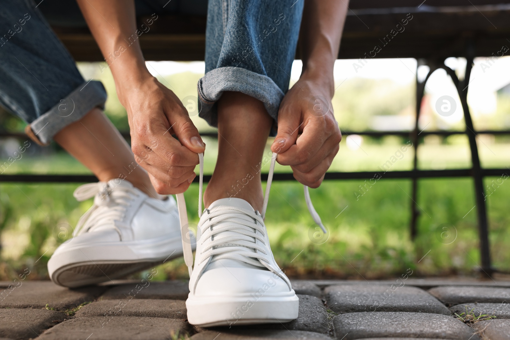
I'd like the distance from the camera to the grey paving stone @ (381, 299). In cm, please. No need to be exact.
Answer: 58 centimetres
How far from the camera would you say the white sneaker @ (236, 267) is, in cm? No need to be exact.
Answer: 49 centimetres
In terms of depth, which comes first from the camera: the rolled jeans cuff @ (239, 85) or the left white sneaker @ (117, 235)?
Answer: the rolled jeans cuff
Distance of the white rubber sole @ (109, 260) from the lens, in cm? No need to be exact.
Answer: 61 centimetres
Estimate the camera's range to the spot at (11, 89). In cm, please. No need to be exact.
Answer: 68 centimetres
